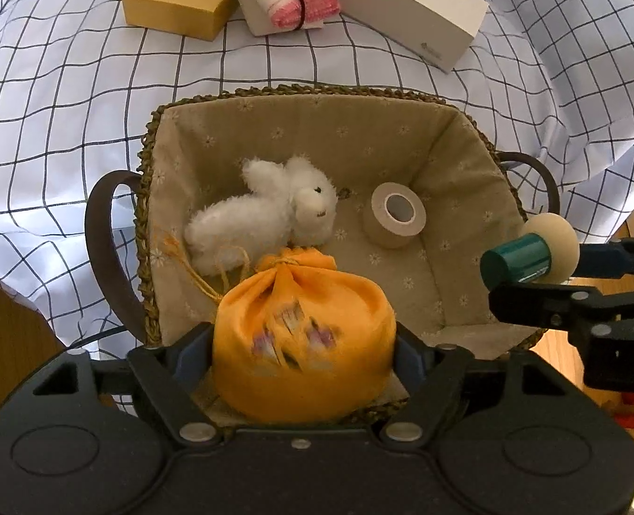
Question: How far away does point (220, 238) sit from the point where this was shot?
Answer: By my estimate, point (220, 238) is 19.8 cm from the camera.

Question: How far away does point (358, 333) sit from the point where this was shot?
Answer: By my estimate, point (358, 333) is 11.6 cm from the camera.

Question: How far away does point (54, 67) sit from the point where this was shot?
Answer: By my estimate, point (54, 67) is 19.4 cm from the camera.

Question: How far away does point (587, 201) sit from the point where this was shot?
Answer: By my estimate, point (587, 201) is 31.6 cm from the camera.

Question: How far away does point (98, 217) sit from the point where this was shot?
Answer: By my estimate, point (98, 217) is 11.9 cm from the camera.

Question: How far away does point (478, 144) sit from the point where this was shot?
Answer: By my estimate, point (478, 144) is 23.4 cm from the camera.

